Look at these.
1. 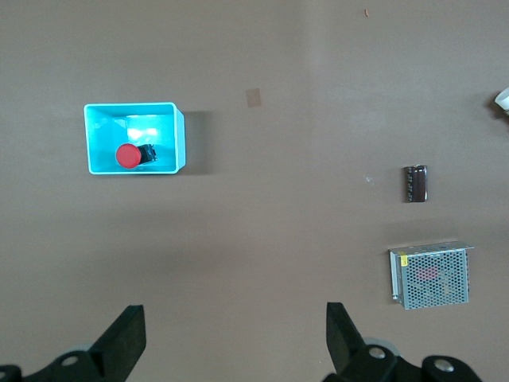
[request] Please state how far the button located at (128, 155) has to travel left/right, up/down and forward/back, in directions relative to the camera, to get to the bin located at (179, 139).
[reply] 73 millimeters right, 27 millimeters up, 19 millimeters forward
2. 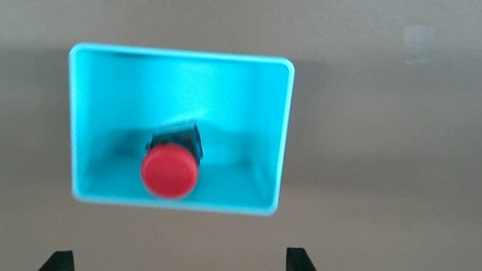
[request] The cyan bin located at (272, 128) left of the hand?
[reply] No
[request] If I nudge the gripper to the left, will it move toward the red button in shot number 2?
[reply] Yes
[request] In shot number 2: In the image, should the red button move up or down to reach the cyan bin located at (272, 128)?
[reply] Up
